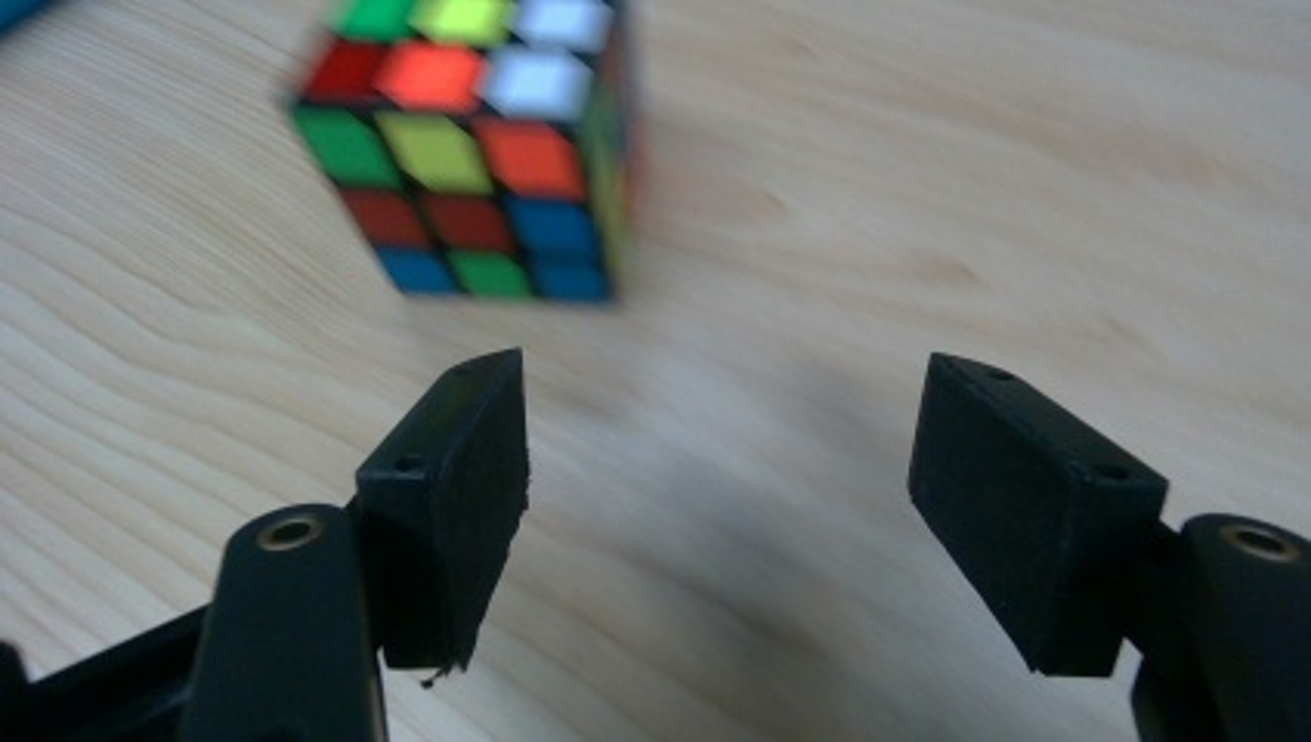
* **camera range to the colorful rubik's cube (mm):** 121
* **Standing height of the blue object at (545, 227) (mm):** 33
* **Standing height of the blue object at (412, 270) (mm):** 17
